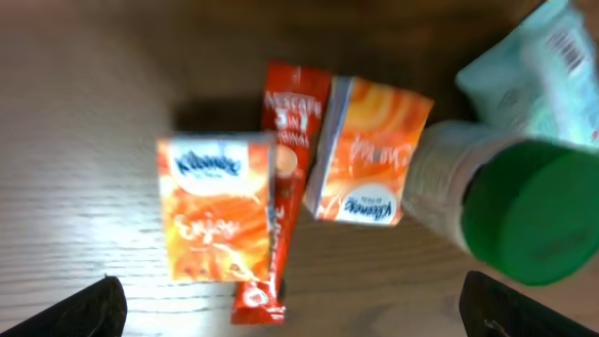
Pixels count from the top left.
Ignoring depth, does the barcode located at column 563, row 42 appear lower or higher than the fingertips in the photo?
The barcode located at column 563, row 42 is higher in the photo.
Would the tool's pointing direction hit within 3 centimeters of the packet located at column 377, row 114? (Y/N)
N
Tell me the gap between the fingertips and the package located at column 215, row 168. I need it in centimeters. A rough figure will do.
7 centimeters away.
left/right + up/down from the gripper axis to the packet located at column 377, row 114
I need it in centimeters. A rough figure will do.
Move the gripper 4 centimeters right and 3 centimeters up.
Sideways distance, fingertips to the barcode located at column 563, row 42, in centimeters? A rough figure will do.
For the barcode located at column 563, row 42: 16 centimeters right.
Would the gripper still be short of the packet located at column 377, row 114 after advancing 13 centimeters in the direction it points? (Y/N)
N
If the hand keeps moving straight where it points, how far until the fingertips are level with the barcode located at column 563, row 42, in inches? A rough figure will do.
I'd say 5 inches.
